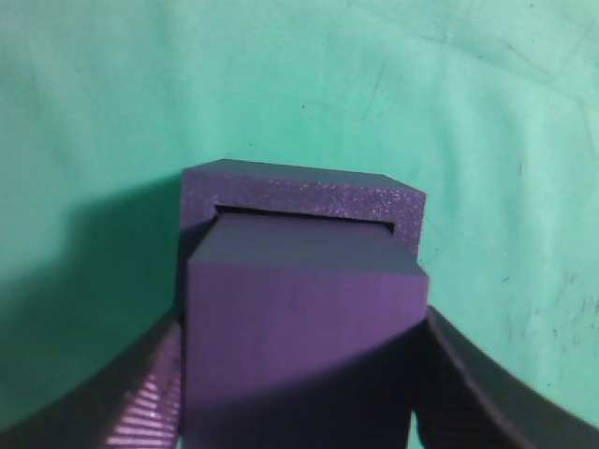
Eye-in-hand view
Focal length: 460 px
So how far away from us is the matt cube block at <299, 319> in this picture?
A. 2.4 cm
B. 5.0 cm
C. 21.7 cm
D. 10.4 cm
D
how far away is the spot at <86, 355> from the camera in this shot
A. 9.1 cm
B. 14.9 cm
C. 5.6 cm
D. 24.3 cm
D
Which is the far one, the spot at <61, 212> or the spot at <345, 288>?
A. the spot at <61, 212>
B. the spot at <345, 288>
A
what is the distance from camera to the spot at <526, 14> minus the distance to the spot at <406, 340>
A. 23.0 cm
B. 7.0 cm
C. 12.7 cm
C
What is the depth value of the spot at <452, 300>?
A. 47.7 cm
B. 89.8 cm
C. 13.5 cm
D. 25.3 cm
D
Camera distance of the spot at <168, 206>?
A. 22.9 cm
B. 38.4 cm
A
